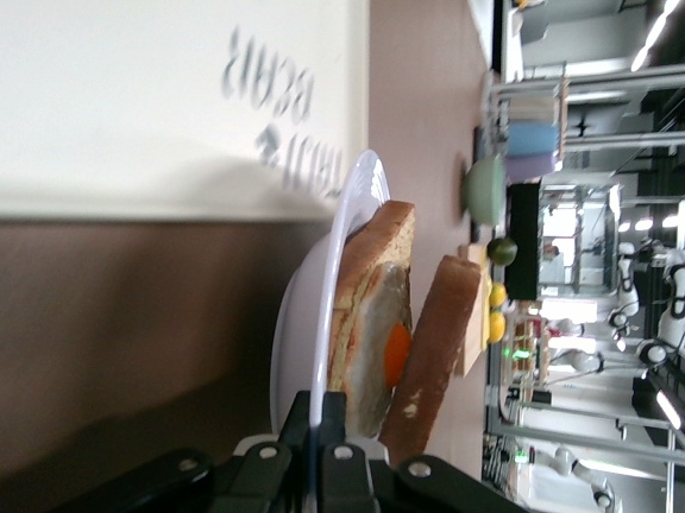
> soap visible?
no
